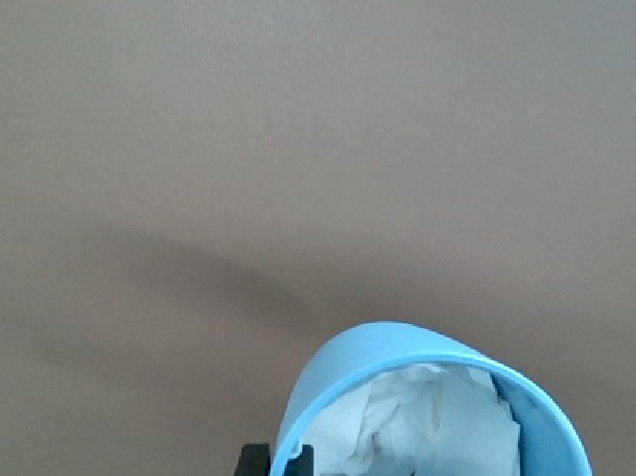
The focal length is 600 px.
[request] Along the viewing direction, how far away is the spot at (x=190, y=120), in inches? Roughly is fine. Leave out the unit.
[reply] 11
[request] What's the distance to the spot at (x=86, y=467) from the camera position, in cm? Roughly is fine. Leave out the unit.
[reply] 31
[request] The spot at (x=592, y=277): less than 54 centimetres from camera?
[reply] yes
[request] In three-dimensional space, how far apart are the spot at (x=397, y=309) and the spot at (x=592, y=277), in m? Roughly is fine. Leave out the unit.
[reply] 0.10
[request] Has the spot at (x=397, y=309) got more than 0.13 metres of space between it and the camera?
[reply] yes
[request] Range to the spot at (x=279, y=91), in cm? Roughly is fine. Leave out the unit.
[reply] 28
